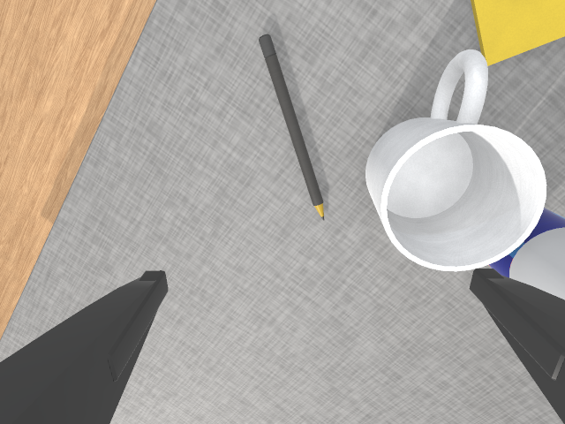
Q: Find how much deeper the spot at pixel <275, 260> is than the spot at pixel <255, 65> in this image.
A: 4.9 centimeters
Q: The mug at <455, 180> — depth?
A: 23.3 centimeters
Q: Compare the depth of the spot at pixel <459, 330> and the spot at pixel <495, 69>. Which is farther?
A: the spot at pixel <459, 330>
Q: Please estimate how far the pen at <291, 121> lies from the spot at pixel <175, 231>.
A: 14.4 centimeters
